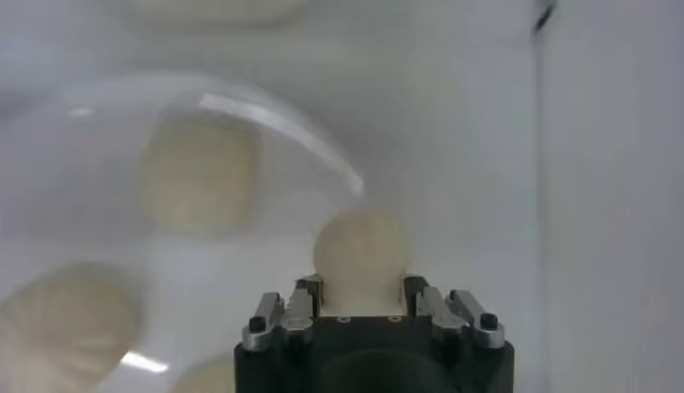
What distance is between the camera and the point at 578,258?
0.323 m

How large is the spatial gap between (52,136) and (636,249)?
16.75 inches

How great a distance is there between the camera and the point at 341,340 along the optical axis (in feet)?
0.480

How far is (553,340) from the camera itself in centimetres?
33.7

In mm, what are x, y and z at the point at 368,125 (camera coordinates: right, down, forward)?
(18, -62, 291)

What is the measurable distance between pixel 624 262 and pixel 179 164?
0.352m

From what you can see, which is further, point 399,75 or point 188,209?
point 399,75

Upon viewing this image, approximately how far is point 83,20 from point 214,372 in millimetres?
259

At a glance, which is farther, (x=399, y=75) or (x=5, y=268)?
(x=399, y=75)

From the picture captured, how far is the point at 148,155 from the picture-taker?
243 millimetres

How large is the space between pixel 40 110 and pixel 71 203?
0.199 ft

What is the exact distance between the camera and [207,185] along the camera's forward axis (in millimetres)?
254

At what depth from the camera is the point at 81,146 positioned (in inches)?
9.07

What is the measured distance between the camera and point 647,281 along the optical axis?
10.57 inches

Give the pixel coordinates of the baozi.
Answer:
(360,250)

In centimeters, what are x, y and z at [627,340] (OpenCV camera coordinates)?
(22.6, 11.2, 28.2)

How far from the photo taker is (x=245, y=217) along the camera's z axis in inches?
10.25

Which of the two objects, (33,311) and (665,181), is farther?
(665,181)
